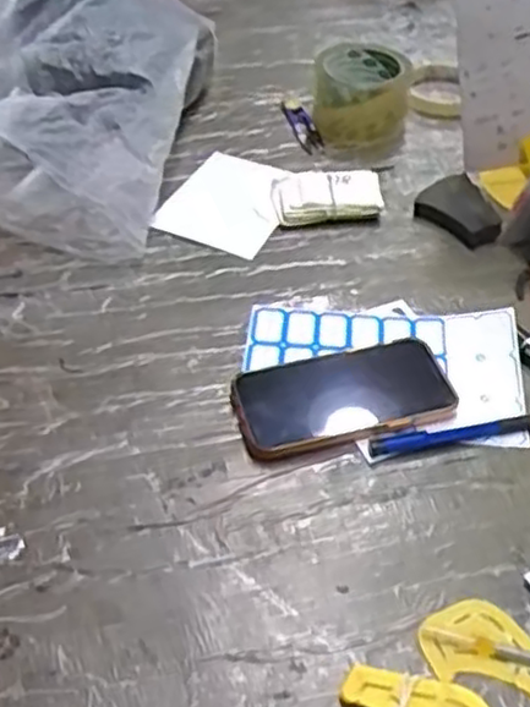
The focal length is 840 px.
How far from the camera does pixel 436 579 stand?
0.49 meters

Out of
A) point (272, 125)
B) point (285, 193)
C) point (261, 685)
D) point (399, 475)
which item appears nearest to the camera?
point (261, 685)

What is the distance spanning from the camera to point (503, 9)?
0.68 m

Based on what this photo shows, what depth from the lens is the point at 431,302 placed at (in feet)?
2.16

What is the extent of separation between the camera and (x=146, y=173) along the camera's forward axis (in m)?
0.70

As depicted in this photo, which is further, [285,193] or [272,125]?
[272,125]

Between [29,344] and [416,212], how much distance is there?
35.2cm

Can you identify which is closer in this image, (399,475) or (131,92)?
(399,475)

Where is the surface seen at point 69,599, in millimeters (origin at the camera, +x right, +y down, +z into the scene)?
(-111, 140, 481)

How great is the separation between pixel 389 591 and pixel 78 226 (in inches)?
15.64

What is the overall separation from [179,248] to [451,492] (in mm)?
312

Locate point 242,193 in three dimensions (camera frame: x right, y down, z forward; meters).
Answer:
(-0.020, -0.145, 0.751)

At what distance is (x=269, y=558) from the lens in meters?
0.50

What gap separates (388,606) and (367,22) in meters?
0.80

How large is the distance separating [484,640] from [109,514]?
23.1cm

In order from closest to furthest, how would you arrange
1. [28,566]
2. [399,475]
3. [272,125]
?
[28,566] < [399,475] < [272,125]

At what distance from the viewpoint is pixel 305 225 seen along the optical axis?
0.73 metres

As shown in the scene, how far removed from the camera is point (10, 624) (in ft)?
1.53

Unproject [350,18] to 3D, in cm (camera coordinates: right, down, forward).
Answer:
(11.0, -42.8, 105.4)

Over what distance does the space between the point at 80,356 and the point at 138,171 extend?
0.18 metres

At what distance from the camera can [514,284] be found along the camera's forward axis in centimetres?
68.1

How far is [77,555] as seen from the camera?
1.637 feet

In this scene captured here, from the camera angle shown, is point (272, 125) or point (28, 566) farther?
point (272, 125)
